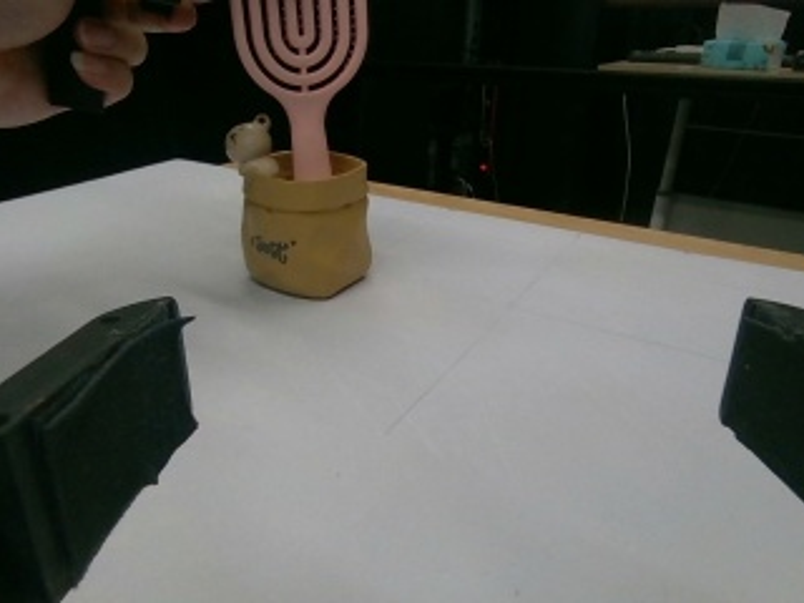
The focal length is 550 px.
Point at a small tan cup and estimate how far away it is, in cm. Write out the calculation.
Position in the image: (305, 232)
Edge pixels: (242, 226), (365, 226)
Apparent span = 365 - 242 = 123 px
Actual span ~ 7.7 cm
Distance from the camera = focal length * actual span / apparent span = 550 * 7.7 / 123 = 34.4 cm
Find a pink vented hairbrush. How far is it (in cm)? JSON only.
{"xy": [300, 36], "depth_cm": 30.1}
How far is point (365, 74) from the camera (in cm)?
134.0
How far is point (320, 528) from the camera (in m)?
0.188
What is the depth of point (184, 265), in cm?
39.0
